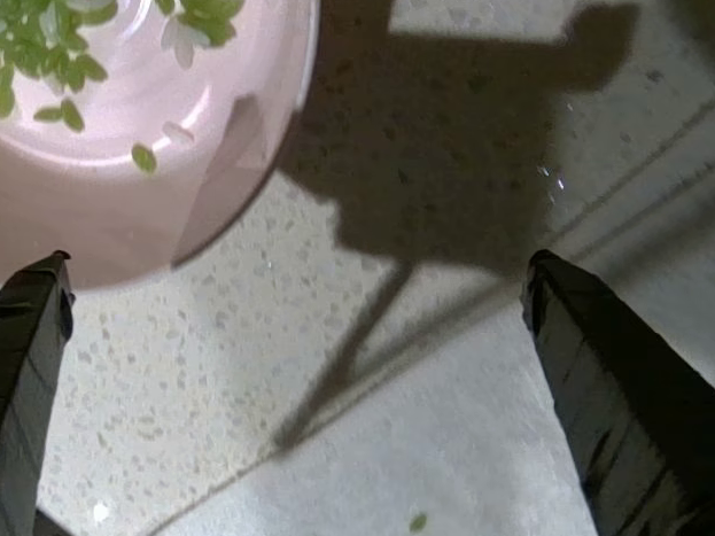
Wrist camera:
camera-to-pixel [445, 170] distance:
18.0 centimeters
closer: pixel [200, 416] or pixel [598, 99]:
pixel [598, 99]
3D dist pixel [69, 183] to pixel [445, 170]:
9.4 centimeters
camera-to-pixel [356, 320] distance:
19.9 centimeters
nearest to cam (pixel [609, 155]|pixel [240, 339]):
pixel [609, 155]
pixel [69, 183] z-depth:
18.2 centimeters
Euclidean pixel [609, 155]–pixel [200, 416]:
13.2 centimeters
